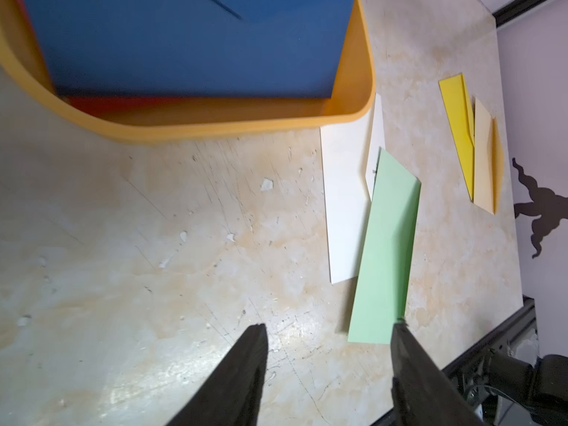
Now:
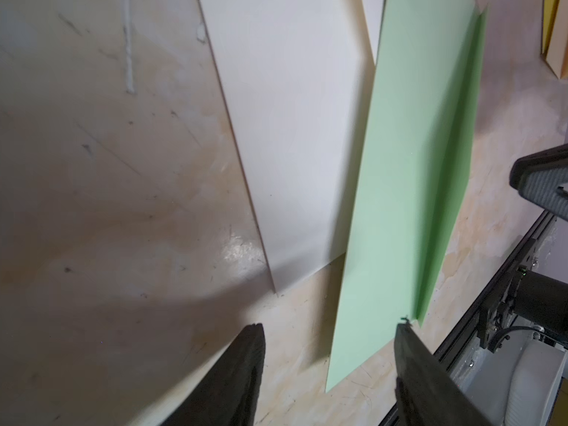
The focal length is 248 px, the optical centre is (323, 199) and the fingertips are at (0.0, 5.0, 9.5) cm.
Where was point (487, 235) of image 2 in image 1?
[452, 308]
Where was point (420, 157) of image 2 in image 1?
[392, 242]
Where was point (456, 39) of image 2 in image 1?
[405, 194]
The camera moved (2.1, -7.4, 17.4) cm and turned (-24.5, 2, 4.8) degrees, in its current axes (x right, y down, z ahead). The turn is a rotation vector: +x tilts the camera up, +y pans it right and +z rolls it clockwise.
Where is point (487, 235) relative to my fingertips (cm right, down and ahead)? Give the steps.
Match in image 1: (452, 308)
Lens distortion: small
Corrected for the turn = (452, 308) rotated by (24.5, -2, -4.8) degrees = (435, 185)
Disparity in x = 435 - 487 = -52 px
Pixels from centre = 435 - 323 = 112 px
Depth = (focal length * move right - pixels from centre * move ahead) / disparity = (248 * 2.1 - 112 * 17.4) / (-52) = (520.8 - 1948.8) / (-52) = -1428 / (-52) = 27.5 cm
Right of the camera ~ 18.2 cm
Down from the camera ~ 3.8 cm
From the fingertips = (right, down, depth) - fingertips = (18.2, 3.8, 27.5) - (0.0, 5.0, 9.5) = (18.2, -1.2, 18.0) cm
If I closed now, would that point be between the fingertips? no
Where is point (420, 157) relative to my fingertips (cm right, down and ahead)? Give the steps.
Match in image 1: (392, 242)
Lens distortion: small
Corrected for the turn = (392, 242) rotated by (24.5, -2, -4.8) degrees = (383, 129)
Disparity in x = 383 - 420 = -37 px
Pixels from centre = 383 - 323 = 60 px
Depth = (focal length * move right - pixels from centre * move ahead) / disparity = (248 * 2.1 - 60 * 17.4) / (-37) = (520.8 - 1044) / (-37) = -523.2 / (-37) = 14.1 cm
Right of the camera ~ 5.5 cm
Down from the camera ~ -2.2 cm
From the fingertips = (right, down, depth) - fingertips = (5.5, -2.2, 14.1) - (0.0, 5.0, 9.5) = (5.5, -7.2, 4.6) cm
If I closed now, would that point be between the fingertips? no
